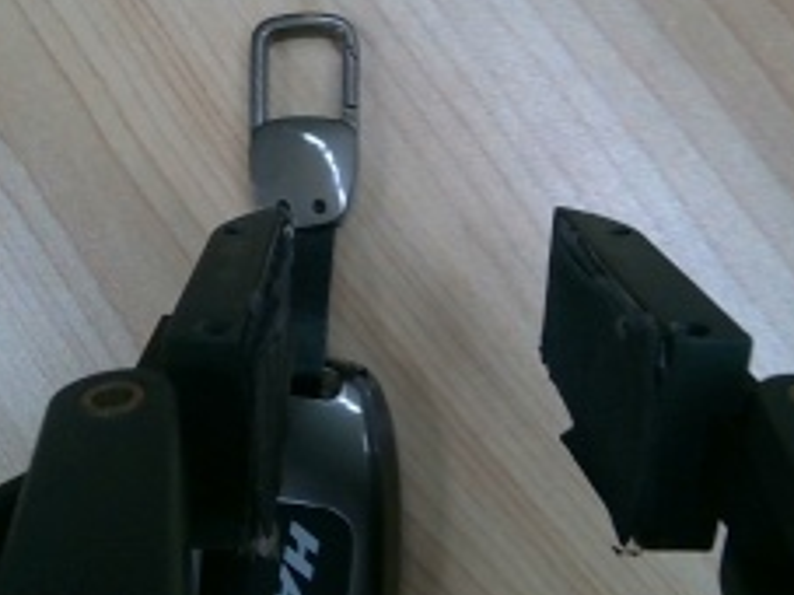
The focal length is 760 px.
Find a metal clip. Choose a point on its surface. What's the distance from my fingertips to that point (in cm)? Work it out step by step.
Where the fingertips would meet: at (415, 271), depth ≈ 11.2 cm
Metal clip: at (302, 148), depth ≈ 14.2 cm
Ahead = object depth - fingertip depth = 14.2 - 11.2 = 3.0 cm
Right of the fingertips ≈ -1.9 cm
Down from the fingertips ≈ -2.1 cm
Distance = √(ahead² + right² + down²) = √(3.0² + (-1.9)² + (-2.1)²) = 4.1 cm
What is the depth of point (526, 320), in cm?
14.7
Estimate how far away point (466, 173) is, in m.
0.15
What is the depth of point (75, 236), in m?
0.15
